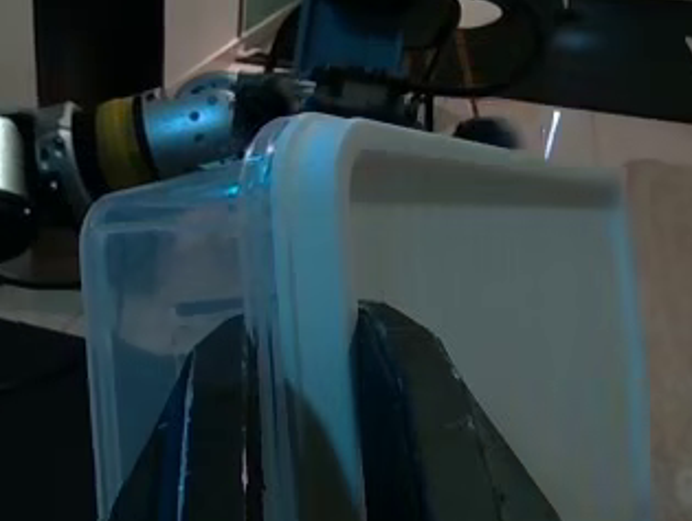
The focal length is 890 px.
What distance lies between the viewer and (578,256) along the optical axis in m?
0.208

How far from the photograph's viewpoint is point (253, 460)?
82mm

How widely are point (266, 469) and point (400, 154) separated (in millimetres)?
55

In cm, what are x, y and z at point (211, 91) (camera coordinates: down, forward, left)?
(-8.5, 43.4, 6.7)

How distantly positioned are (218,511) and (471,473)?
0.070 ft

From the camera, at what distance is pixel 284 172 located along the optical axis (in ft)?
0.361

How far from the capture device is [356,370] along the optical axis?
0.103m

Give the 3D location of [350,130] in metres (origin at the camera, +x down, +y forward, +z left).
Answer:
(-0.018, 0.121, 0.000)

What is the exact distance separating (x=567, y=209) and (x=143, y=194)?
0.102 m

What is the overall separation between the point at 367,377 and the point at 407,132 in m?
0.050

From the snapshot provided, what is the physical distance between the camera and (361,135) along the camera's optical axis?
124 mm

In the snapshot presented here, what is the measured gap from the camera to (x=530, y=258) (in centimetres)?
18.2

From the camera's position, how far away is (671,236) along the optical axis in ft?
2.510

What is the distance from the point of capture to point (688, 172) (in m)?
0.872

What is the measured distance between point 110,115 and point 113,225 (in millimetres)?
318

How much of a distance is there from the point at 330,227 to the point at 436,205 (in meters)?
0.045

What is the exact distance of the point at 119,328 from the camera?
0.458 ft

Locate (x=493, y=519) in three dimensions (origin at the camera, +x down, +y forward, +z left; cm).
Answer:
(2.0, 7.4, -1.1)
